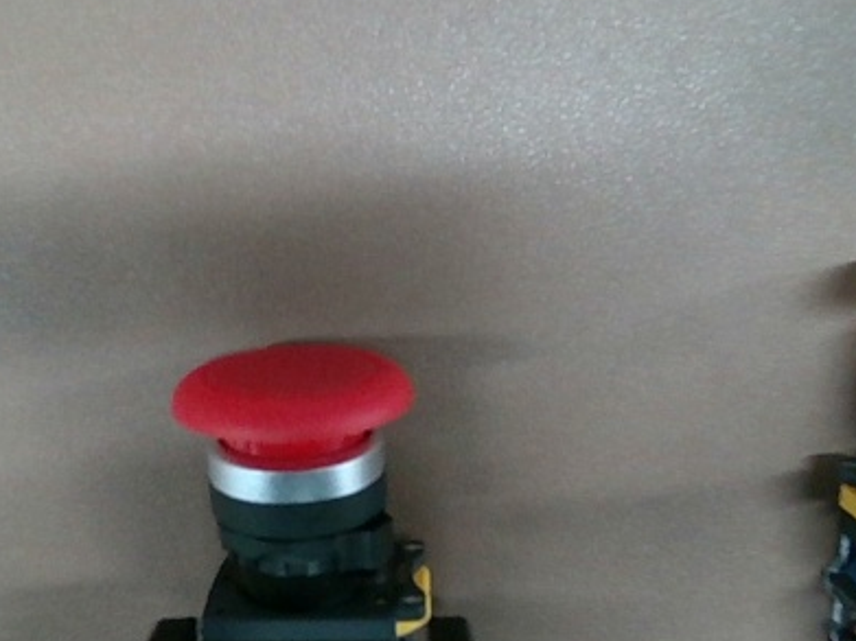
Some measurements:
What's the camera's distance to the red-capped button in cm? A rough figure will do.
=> I'd estimate 13 cm.
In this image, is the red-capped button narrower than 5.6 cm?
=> Yes.
